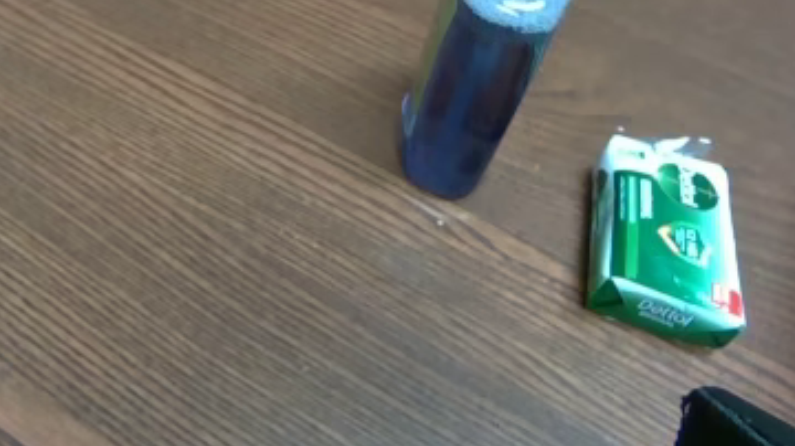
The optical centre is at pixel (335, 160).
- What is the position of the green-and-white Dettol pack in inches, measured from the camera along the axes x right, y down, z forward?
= (4.9, 1.8, 10.6)
